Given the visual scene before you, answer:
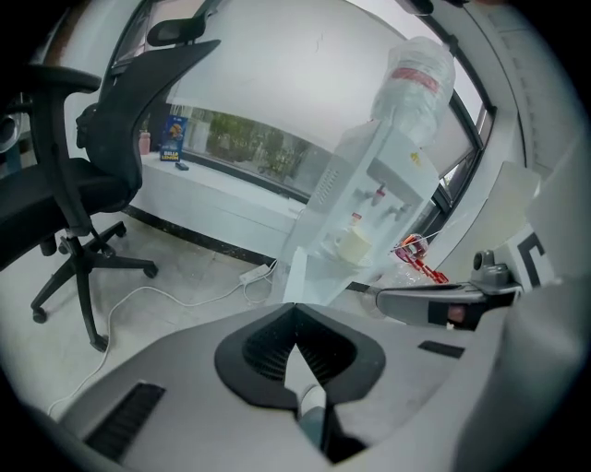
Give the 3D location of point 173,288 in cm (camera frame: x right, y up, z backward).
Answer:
(-55.3, -23.6, -49.5)

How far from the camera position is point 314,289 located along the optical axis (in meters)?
0.773

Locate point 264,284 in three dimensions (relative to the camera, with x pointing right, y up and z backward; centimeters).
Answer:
(-16.9, -26.9, -74.4)

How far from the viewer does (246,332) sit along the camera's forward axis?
0.212 feet

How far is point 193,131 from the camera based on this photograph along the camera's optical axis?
73.9 cm

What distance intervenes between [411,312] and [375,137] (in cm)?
36.1

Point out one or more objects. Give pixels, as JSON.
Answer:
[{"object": "black office chair", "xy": [83, 175]}]

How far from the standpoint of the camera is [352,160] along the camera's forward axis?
0.342 meters

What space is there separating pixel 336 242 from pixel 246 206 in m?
0.461

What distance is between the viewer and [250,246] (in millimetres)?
769

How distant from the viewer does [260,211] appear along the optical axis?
2.181 ft

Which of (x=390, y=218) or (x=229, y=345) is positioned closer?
(x=229, y=345)

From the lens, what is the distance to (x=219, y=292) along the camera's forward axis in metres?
0.595

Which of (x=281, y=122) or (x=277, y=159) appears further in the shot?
(x=277, y=159)

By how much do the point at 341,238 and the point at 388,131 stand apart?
316 mm

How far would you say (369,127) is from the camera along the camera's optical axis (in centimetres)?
29.0

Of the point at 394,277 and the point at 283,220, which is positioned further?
the point at 394,277

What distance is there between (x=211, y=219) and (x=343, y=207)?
64.5 cm
